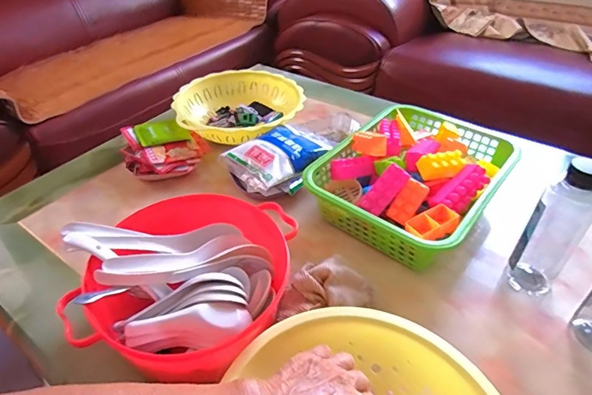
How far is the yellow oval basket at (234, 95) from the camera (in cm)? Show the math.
Edges: (179, 125), (297, 84)
Real size ≈ 24.7 cm
Size in pixels = √((297 - 179)² + (125 - 84)²) = 125 px
Focal length ≈ 420 px
Distance = focal length · real size / size in pixels = 420 · 24.7 / 125 = 83.0 cm
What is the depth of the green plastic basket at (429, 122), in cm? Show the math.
Edges: (339, 142), (471, 231)
Real size ≈ 23.7 cm
Size in pixels = √((471 - 339)² + (231 - 142)²) = 159 px
Distance = focal length · real size / size in pixels = 420 · 23.7 / 159 = 62.6 cm
